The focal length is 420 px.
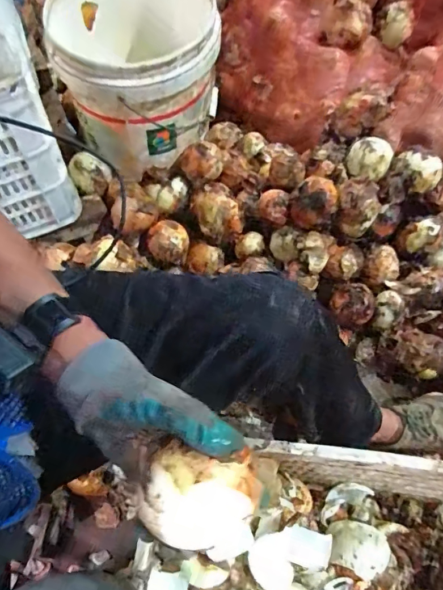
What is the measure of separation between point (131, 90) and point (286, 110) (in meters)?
0.404

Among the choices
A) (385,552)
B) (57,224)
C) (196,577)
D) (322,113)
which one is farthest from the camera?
(322,113)

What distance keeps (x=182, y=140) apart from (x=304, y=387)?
617 millimetres

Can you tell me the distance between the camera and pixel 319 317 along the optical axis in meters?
0.463

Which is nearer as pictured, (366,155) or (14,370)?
(14,370)

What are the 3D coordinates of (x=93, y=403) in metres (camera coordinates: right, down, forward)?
(-0.103, 0.091, 0.320)

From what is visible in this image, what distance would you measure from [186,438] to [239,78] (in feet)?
3.340

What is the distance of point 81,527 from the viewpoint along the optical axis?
69.1 cm

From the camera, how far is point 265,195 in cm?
88.0

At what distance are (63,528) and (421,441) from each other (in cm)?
66.2

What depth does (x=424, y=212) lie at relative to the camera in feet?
2.907

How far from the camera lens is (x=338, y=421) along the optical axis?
24.17 inches

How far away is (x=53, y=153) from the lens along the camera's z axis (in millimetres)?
777

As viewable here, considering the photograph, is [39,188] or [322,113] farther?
[322,113]

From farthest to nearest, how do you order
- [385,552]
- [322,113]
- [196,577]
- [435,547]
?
[322,113] → [435,547] → [385,552] → [196,577]

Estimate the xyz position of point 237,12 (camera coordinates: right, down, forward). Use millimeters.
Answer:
(28, -598, 1106)

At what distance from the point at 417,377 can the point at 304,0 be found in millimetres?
851

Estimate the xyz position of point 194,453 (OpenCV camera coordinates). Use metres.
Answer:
(-0.019, 0.117, 0.282)

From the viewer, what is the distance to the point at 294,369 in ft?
1.640

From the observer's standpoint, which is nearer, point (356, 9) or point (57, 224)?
point (57, 224)

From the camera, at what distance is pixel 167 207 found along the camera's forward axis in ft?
3.146

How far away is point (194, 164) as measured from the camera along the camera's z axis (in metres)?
0.938

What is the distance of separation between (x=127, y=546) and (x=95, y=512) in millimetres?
89
